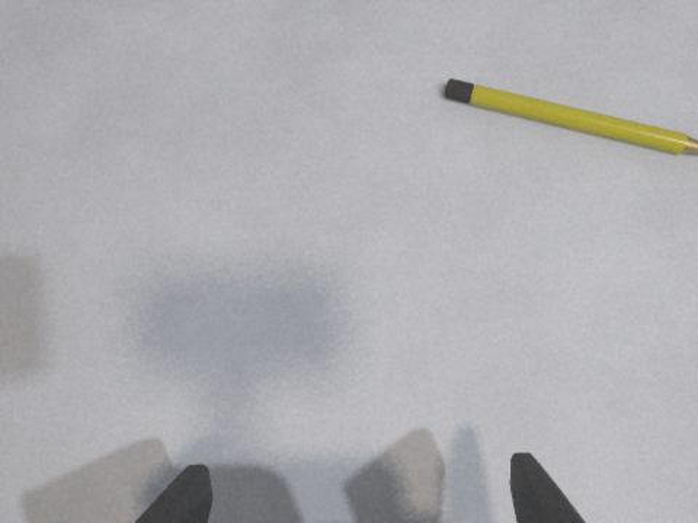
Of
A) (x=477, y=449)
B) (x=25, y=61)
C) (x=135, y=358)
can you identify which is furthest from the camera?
(x=25, y=61)

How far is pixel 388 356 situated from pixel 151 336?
8.3 cm

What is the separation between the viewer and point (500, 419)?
219 mm

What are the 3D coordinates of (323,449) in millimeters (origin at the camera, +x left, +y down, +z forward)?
(8, 61, 219)

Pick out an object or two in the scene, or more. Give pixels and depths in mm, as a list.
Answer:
- pen (576, 118): 265 mm

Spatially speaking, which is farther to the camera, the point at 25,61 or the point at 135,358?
the point at 25,61

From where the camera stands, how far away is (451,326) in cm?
23.6

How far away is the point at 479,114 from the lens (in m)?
0.278

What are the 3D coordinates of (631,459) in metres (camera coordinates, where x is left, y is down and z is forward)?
(-0.090, 0.063, 0.210)

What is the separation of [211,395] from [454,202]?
113mm

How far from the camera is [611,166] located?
262 mm

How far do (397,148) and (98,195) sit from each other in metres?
0.119

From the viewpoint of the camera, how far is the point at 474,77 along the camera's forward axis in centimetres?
28.7

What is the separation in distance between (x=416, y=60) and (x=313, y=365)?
0.144 m

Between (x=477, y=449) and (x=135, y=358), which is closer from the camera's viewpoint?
(x=477, y=449)

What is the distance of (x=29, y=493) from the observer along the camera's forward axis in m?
0.220

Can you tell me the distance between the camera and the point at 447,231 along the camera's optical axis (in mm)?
253

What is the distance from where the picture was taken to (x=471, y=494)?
0.686 ft
